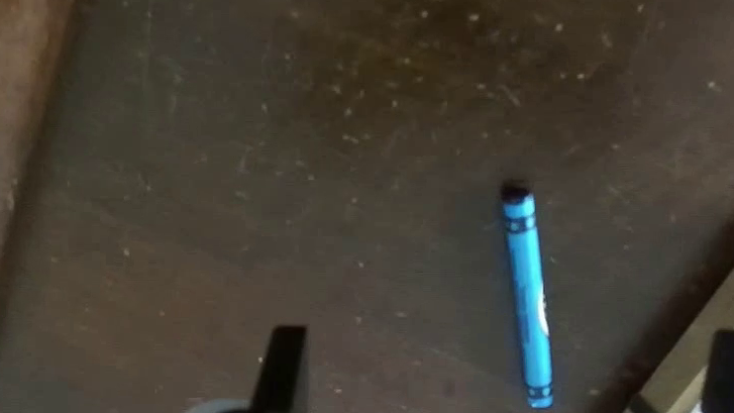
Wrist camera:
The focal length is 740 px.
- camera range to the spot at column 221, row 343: 23.6 centimeters
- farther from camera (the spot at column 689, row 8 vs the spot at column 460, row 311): the spot at column 460, row 311
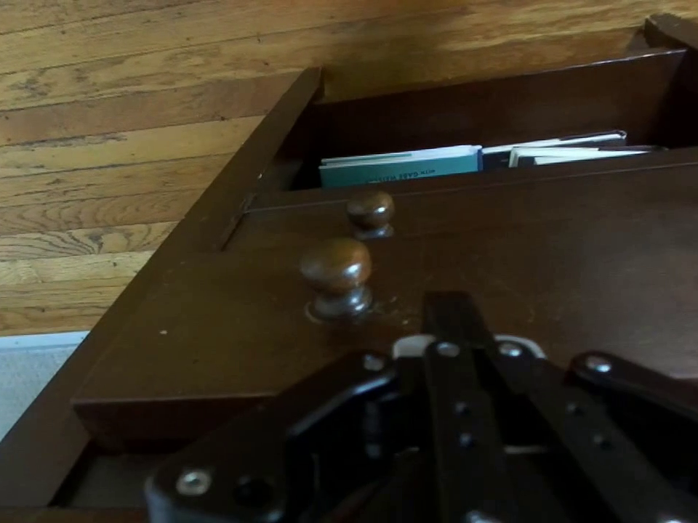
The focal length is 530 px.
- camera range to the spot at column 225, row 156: 80.7 centimeters
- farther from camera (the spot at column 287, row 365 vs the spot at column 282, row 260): the spot at column 282, row 260
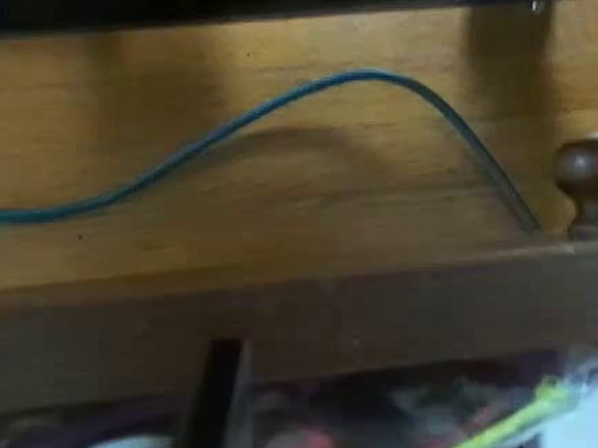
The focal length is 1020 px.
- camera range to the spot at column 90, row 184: 80.4 centimeters
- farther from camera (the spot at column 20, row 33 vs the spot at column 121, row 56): the spot at column 121, row 56
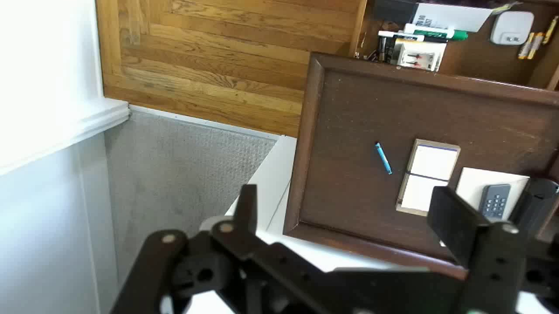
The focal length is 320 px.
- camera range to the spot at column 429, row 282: 9.1 centimeters
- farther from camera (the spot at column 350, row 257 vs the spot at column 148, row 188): the spot at column 148, row 188
